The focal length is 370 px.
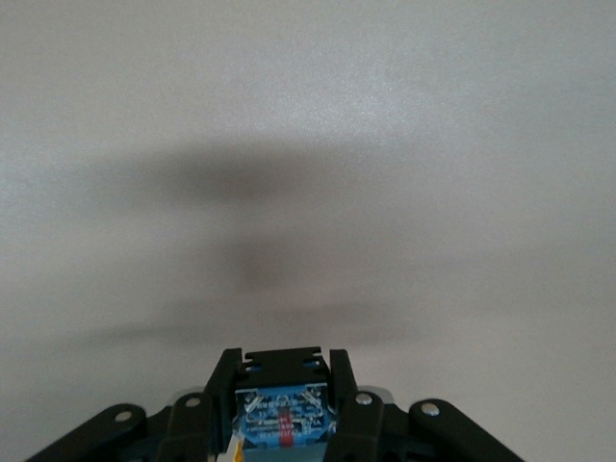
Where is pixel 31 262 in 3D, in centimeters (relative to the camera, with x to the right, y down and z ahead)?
(-15.1, 1.6, 20.0)

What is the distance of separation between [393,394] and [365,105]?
167 mm

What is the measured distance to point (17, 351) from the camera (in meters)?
0.211

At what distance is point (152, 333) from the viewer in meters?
0.211

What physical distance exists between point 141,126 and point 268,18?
82mm

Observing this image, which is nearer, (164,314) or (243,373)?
(243,373)

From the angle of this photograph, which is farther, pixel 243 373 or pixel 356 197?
pixel 356 197

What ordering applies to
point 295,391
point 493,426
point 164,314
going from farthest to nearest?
1. point 493,426
2. point 164,314
3. point 295,391

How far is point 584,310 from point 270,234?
0.186 meters

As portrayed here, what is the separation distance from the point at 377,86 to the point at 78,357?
0.733 ft

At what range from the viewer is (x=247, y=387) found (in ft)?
0.431

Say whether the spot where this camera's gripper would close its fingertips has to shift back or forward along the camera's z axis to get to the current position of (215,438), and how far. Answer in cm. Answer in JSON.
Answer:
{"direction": "back", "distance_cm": 4.7}

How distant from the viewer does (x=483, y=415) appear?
0.228 meters

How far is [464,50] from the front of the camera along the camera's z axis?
0.595ft

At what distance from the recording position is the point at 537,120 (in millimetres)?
190

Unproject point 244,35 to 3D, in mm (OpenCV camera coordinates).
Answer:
(-31, -95, 178)

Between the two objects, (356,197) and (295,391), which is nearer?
(295,391)

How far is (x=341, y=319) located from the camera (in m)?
0.211

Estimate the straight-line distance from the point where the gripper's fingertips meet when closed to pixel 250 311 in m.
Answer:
0.053

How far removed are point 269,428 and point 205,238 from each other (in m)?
0.104

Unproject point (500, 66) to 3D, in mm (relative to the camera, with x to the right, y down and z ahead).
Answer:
(94, -82, 183)

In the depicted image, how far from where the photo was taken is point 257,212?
19.7cm

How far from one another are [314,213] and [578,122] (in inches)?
5.69

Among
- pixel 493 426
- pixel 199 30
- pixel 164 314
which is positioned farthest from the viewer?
pixel 493 426

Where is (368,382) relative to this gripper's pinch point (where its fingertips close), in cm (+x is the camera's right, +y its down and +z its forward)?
(4.5, 3.0, 5.7)

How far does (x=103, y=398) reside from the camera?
0.219 metres

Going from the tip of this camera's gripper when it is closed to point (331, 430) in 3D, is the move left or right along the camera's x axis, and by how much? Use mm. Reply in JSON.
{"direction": "right", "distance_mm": 18}
